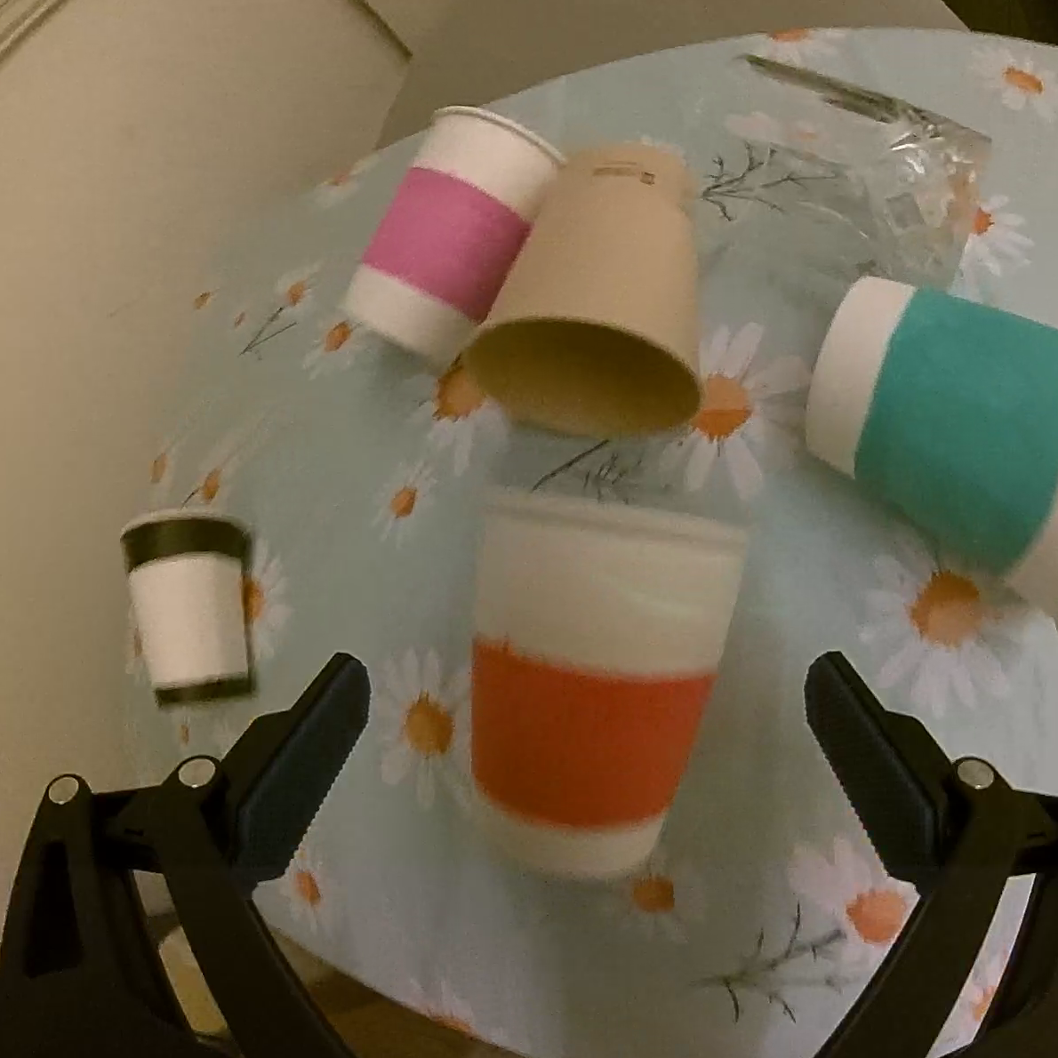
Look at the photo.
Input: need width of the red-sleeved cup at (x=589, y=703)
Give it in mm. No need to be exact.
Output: 55
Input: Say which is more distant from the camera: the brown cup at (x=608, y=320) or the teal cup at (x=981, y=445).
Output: brown cup
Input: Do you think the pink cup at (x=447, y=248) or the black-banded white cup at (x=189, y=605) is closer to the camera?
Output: pink cup
